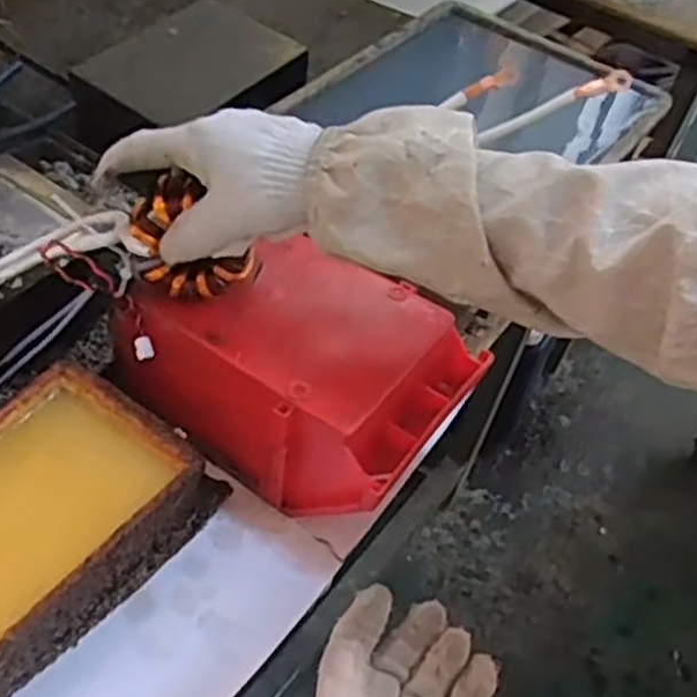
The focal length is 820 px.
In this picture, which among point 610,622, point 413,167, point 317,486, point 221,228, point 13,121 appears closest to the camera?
point 413,167

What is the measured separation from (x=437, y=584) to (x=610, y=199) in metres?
1.109

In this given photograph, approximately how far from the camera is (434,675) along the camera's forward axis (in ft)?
1.492

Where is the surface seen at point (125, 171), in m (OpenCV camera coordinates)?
(-0.137, -0.109, 0.498)

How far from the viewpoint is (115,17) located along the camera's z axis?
1043 millimetres

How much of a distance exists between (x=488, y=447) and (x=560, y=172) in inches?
48.84

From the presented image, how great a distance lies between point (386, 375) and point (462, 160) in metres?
0.159

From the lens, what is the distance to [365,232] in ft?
1.468

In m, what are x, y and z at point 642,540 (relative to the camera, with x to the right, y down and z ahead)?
(0.544, 0.357, 1.554)

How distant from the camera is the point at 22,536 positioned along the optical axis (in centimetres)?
51.9

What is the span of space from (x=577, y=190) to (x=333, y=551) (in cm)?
29.1

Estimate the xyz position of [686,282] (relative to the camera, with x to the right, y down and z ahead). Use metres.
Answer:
(0.150, -0.029, 0.376)

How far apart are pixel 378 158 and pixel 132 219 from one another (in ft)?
0.572

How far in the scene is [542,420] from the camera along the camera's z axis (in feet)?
5.495

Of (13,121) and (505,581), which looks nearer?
(13,121)

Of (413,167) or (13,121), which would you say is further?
(13,121)

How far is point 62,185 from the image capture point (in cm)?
66.0

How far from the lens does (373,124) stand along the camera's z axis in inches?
17.78

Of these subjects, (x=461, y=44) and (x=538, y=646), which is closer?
(x=461, y=44)

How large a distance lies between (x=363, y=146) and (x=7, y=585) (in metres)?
0.348

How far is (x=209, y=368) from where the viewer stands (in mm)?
534

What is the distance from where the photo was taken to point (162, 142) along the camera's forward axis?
487 millimetres

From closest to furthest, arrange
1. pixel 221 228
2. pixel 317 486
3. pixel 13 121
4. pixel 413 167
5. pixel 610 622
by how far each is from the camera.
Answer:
pixel 413 167 → pixel 221 228 → pixel 317 486 → pixel 13 121 → pixel 610 622
